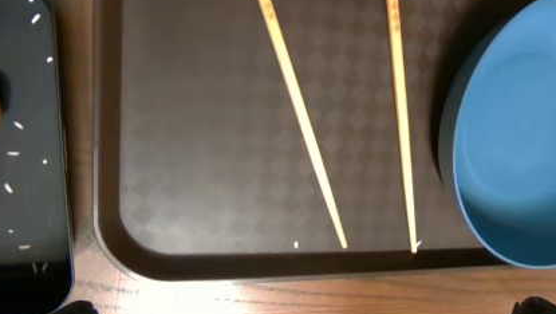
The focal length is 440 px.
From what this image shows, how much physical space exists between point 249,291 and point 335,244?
0.233 feet

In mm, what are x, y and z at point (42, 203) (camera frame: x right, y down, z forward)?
(-141, 28, 267)

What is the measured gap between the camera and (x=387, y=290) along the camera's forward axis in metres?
0.344

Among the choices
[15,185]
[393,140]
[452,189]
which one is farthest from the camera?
[393,140]

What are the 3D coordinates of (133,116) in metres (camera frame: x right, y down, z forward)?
(-0.087, -0.025, 0.269)

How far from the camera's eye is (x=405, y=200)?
32.5 centimetres

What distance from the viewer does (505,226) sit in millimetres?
339

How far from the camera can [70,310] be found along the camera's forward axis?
0.091 meters

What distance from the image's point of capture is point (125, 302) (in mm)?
295

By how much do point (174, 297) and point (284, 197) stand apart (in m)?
0.102

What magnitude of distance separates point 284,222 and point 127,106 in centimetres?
12.7

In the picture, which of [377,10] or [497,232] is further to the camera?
[497,232]

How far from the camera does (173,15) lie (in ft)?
0.862

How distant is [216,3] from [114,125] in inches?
3.75

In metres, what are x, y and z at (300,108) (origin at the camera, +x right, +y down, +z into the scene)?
(0.016, -0.033, 0.292)

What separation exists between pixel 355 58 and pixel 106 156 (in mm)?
171

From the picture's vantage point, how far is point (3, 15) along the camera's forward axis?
24.3 cm

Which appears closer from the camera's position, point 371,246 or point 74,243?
point 74,243

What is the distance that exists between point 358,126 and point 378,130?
0.053ft

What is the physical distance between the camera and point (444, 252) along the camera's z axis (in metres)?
0.343

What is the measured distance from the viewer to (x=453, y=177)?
0.280m

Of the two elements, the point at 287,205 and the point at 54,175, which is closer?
the point at 54,175

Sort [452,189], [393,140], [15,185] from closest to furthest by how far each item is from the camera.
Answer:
[15,185], [452,189], [393,140]
